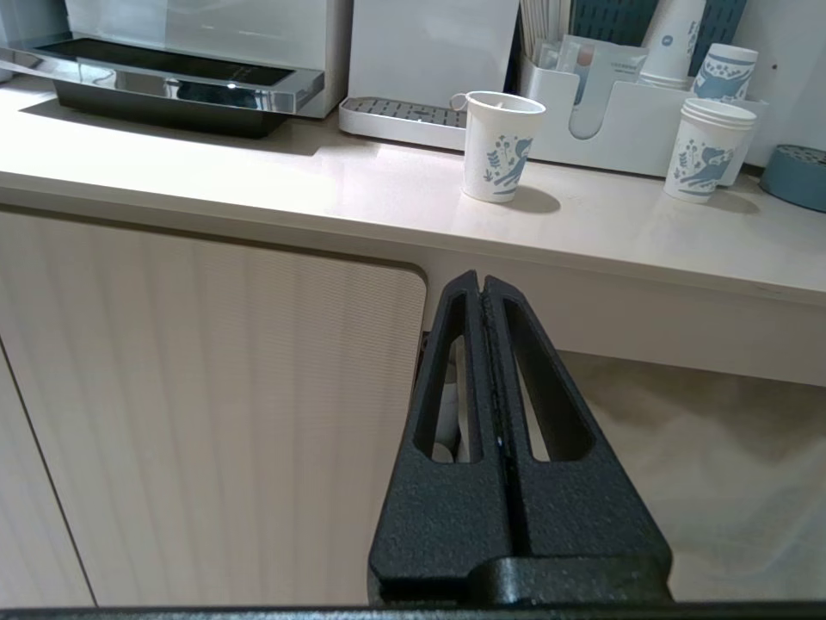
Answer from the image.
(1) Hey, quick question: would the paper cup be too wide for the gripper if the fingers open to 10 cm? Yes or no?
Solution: No.
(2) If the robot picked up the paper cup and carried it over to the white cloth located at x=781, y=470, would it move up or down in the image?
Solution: Down.
